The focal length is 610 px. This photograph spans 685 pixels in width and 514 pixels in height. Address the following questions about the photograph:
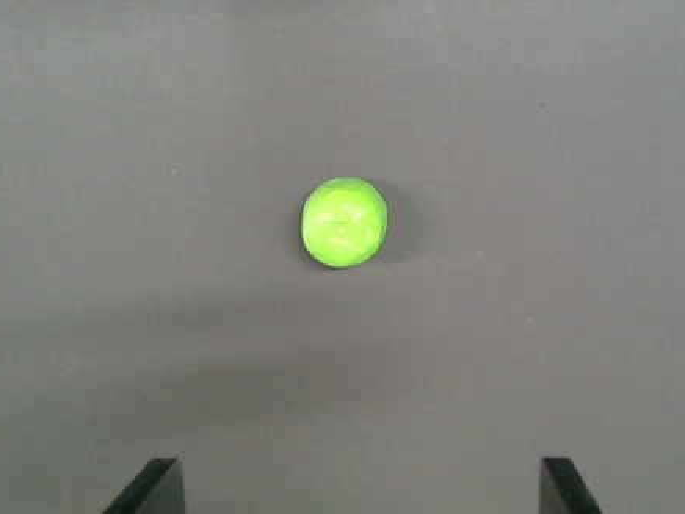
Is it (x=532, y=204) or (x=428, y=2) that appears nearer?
(x=428, y=2)

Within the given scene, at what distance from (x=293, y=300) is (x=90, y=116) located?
246 millimetres

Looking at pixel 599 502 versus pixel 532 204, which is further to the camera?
pixel 599 502

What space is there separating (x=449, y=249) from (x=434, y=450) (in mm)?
214

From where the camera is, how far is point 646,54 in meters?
0.51

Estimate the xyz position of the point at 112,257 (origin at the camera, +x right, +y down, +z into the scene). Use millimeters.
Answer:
(-217, 1, 592)

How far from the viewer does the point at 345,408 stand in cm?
61.5

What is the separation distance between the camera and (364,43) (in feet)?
1.74

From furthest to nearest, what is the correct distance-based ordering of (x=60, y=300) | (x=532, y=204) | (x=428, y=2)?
(x=60, y=300), (x=532, y=204), (x=428, y=2)

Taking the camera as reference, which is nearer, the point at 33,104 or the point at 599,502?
the point at 33,104

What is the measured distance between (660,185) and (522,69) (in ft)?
0.55

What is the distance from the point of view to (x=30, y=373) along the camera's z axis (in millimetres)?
627

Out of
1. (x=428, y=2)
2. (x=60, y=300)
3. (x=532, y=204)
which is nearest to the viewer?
(x=428, y=2)

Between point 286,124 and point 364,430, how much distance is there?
313mm

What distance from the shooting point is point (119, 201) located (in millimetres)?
578

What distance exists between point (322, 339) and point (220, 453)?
0.17m

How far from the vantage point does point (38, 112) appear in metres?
0.56

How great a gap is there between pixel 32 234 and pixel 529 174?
46.7cm

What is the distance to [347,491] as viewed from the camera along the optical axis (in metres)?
0.64

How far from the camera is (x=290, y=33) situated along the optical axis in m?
0.53

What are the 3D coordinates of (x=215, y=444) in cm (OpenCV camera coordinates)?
(-13.0, 19.4, 63.4)

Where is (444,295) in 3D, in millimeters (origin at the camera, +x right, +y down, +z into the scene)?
(99, 37, 580)

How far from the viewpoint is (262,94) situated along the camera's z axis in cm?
54.5
